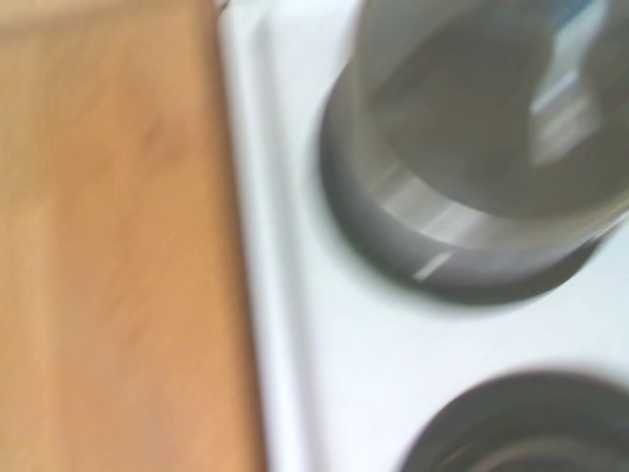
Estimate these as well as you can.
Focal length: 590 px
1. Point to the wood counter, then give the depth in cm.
column 107, row 247, 34.6 centimetres
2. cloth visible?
No
